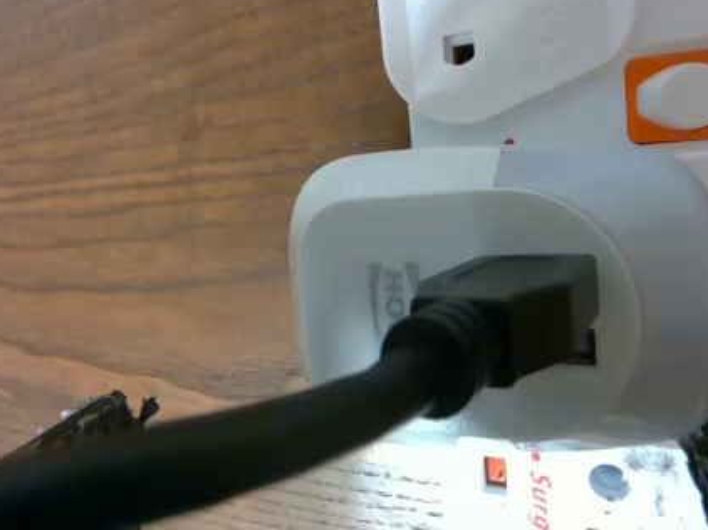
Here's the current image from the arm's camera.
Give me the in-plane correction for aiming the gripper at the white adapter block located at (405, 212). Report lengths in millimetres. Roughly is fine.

right: 3 mm and up: 39 mm

